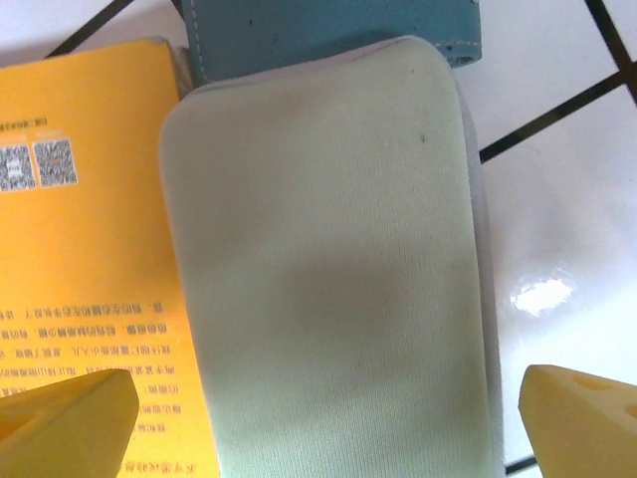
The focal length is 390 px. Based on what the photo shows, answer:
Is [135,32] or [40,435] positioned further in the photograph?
[135,32]

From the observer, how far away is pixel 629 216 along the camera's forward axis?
0.116m

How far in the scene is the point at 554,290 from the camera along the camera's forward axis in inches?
4.85

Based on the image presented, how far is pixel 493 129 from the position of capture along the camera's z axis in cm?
11.7

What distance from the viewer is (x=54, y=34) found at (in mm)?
129

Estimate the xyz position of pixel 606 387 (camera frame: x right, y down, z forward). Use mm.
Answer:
(56, 28, 76)

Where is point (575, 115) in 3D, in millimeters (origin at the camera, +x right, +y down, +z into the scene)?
(75, -37, 113)

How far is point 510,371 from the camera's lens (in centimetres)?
13.0

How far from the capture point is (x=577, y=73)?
111mm

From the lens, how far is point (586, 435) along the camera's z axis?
2.78 inches

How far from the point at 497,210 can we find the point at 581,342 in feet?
0.168

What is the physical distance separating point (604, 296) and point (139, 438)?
15.9cm

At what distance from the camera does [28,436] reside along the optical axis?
0.063 meters

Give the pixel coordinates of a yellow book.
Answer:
(91,249)

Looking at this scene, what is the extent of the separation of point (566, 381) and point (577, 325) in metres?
0.056

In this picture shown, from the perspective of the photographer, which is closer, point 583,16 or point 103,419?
point 103,419

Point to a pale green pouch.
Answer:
(328, 269)
